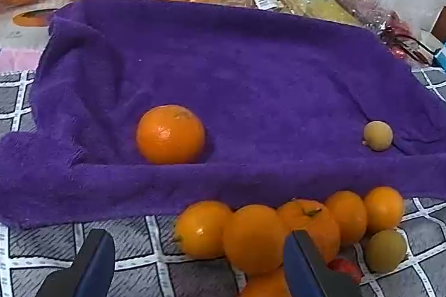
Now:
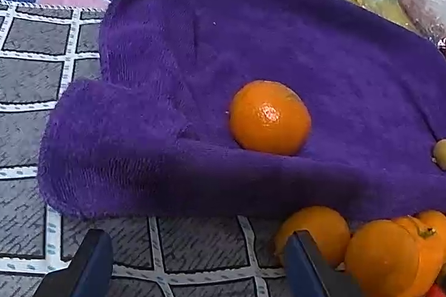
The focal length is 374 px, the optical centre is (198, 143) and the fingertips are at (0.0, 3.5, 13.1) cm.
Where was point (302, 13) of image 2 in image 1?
[227, 32]
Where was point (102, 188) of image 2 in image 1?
[33, 206]
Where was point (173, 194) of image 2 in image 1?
[83, 205]
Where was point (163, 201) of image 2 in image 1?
[78, 210]
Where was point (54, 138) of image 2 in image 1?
out of view
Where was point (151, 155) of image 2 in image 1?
[56, 179]
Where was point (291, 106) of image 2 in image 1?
[181, 123]
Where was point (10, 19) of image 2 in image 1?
out of view
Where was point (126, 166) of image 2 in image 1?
[43, 189]
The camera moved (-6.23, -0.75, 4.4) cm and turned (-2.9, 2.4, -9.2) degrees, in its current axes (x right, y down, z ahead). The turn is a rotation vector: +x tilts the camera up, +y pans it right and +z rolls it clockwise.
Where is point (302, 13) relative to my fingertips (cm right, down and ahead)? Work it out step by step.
Match in image 1: (227, 32)
Lens distortion: too large to triangulate
Depth by eye ≈ 31.3 cm
Right of the camera ≈ 9.4 cm
Down from the camera ≈ -11.7 cm
Offset = (right, down, depth) − fingertips = (9.4, -11.7, 31.3) − (0.0, 3.5, 13.1) = (9.4, -15.2, 18.2) cm
Is that point where the fingertips would close? no
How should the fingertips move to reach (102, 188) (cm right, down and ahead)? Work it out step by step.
Match in image 1: (33, 206)
Lens distortion: too large to triangulate
Depth by eye ≈ 13.0 cm
Right of the camera = (x − centre x) × depth ÷ focal length = (102 − 198) × 13.0 ÷ 374 = -3.3 cm
Down from the camera = (y − centre y) × depth ÷ focal length = (188 − 143) × 13.0 ÷ 374 = 1.6 cm
Offset = (right, down, depth) − fingertips = (-3.3, 1.6, 13.0) − (0.0, 3.5, 13.1) = (-3.3, -1.9, -0.1) cm
Is that point where the fingertips would close? maybe
